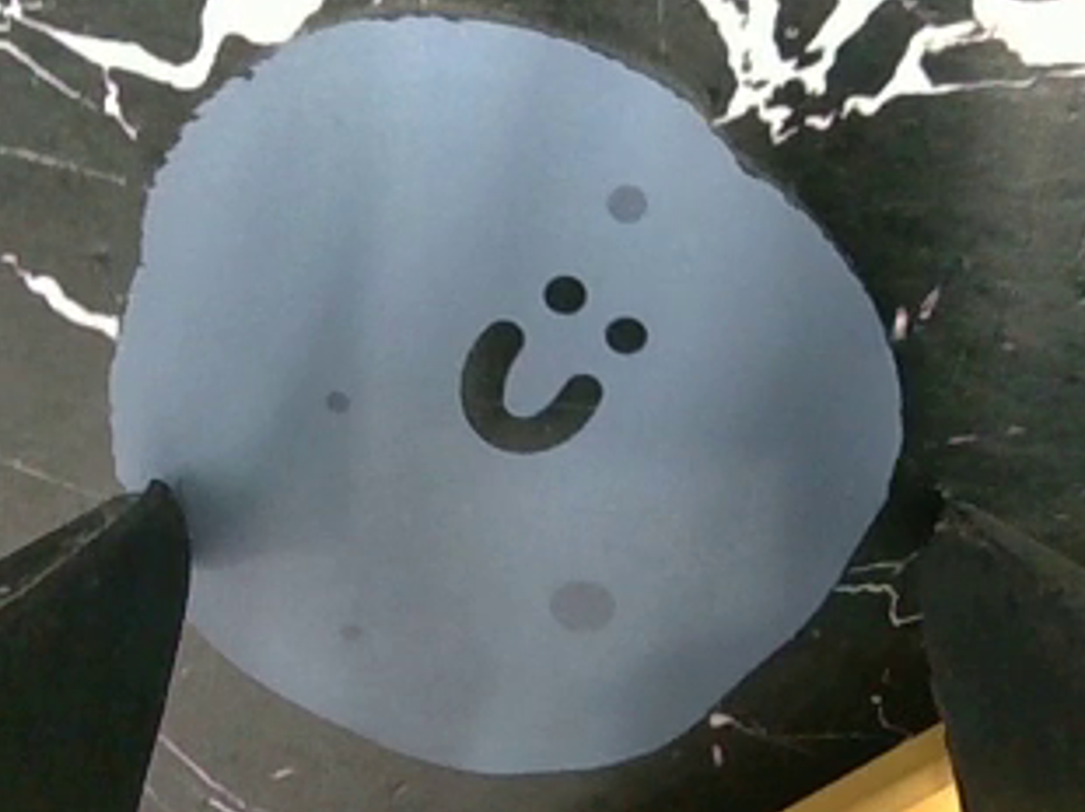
the grey-blue coaster located at x=512, y=400 width ... 8.5 centimetres
distance from camera to the grey-blue coaster located at x=512, y=400 ... 14.4 centimetres
